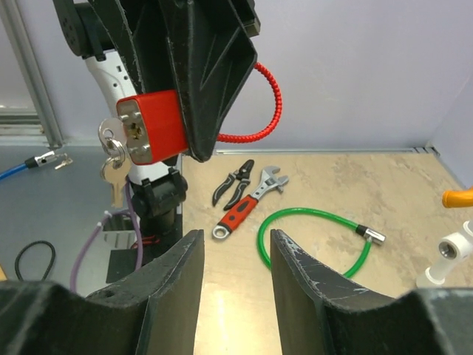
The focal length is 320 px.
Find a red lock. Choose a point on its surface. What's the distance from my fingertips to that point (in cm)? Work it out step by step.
Where the fingertips would meet: at (236, 238), depth ≈ 14.8 cm
Red lock: at (148, 111), depth ≈ 15.2 cm
Ahead = object depth − fingertip depth = 15.2 − 14.8 = 0.4 cm
Right of the fingertips ≈ -4.2 cm
Down from the fingertips ≈ -6.0 cm
Straight-line distance = √(ahead² + right² + down²) = √(0.4² + (-4.2)² + (-6.0)²) = 7.3 cm
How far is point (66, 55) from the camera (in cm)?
65.2
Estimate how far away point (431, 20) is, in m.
0.710
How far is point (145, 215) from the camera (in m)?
0.540
